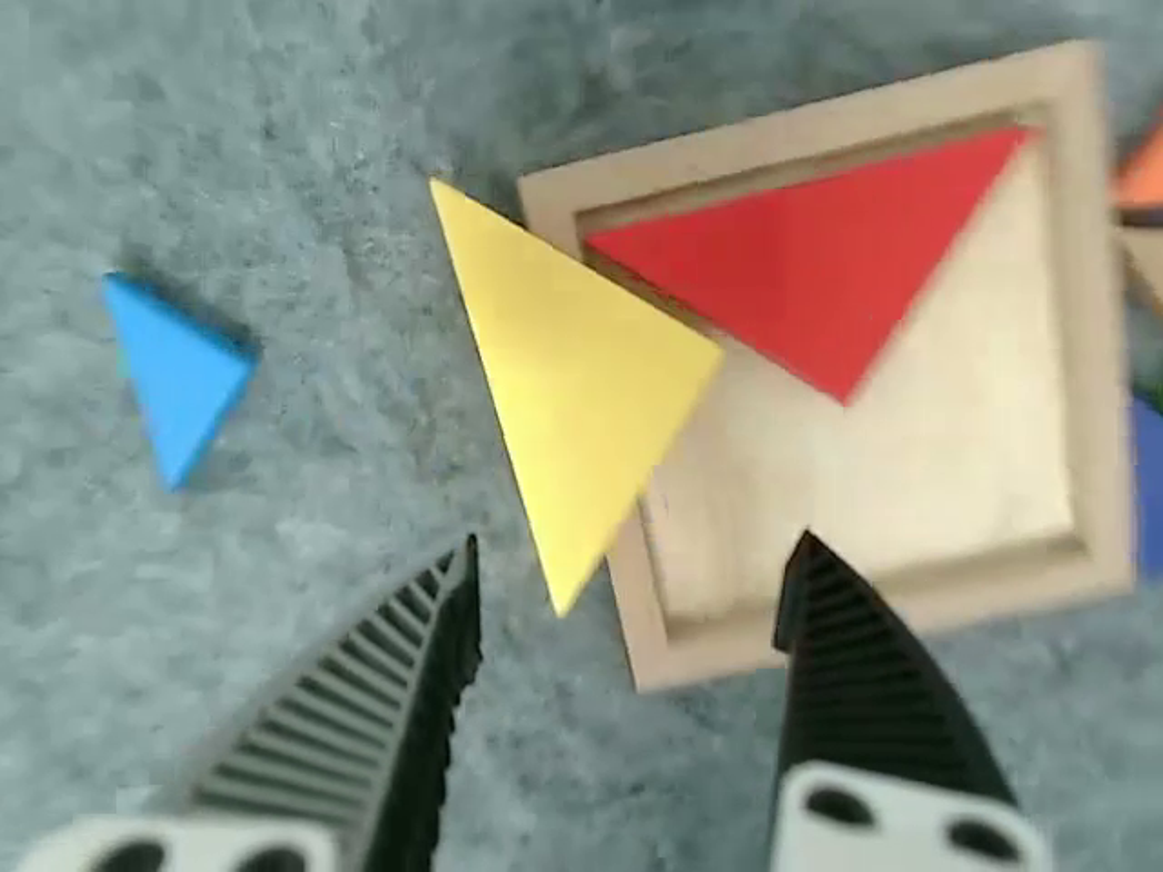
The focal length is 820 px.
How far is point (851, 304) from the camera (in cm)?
17.7
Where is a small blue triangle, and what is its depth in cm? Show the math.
Pixel: (171, 373)
Endpoints: (135, 383), (242, 349)
Span in pixels = sqrt((242 - 135)**2 + (383 - 349)**2) = 112 px
True span ~ 2.5 cm
Depth = focal length * true span / span in pixels = 820 * 2.5 / 112 = 18.3 cm
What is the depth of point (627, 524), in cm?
18.9
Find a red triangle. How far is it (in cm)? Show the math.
Pixel: (820, 264)
Endpoints: (805, 183), (857, 383)
Span in pixels = sqrt((857 - 805)**2 + (383 - 183)**2) = 207 px
True span ~ 4.4 cm
Depth = focal length * true span / span in pixels = 820 * 4.4 / 207 = 17.4 cm
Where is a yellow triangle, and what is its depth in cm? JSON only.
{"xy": [573, 373], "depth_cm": 16.0}
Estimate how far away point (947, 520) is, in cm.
19.1
